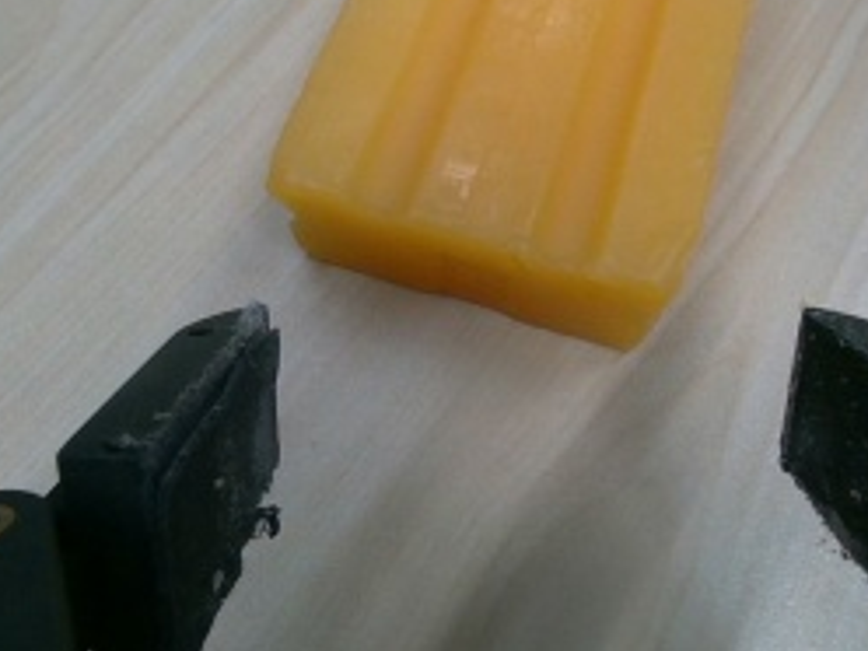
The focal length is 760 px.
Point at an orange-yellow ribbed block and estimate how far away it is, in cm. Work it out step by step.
Position in the image: (498, 148)
Edges: (335, 34), (717, 122)
Size in pixels = sqrt((717 - 335)^2 + (122 - 34)^2) = 392 px
True size: about 6.7 cm
Depth = focal length * true size / size in pixels = 760 * 6.7 / 392 = 13.0 cm
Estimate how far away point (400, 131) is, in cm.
12.6
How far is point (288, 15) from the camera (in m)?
0.17
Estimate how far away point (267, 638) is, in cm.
12.5
